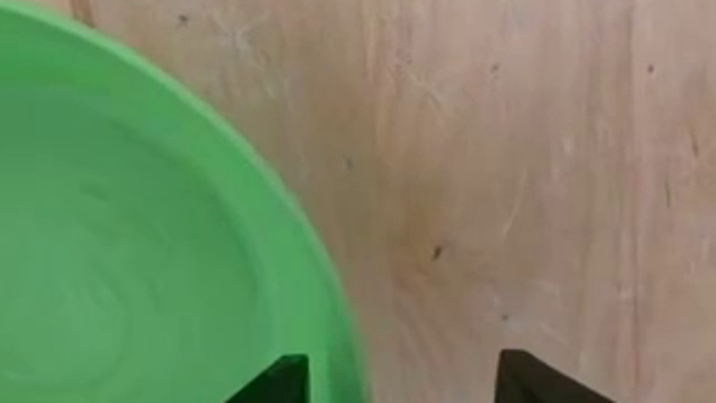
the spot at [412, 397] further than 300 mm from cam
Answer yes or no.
No
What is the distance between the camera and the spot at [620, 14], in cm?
12.7 cm, roughly.
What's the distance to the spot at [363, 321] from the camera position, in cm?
Looks like 13.7 cm.
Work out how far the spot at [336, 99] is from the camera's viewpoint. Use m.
The depth is 0.129 m.
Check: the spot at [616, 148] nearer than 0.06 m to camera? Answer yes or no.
No
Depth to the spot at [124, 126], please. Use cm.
It's roughly 12.5 cm from the lens.
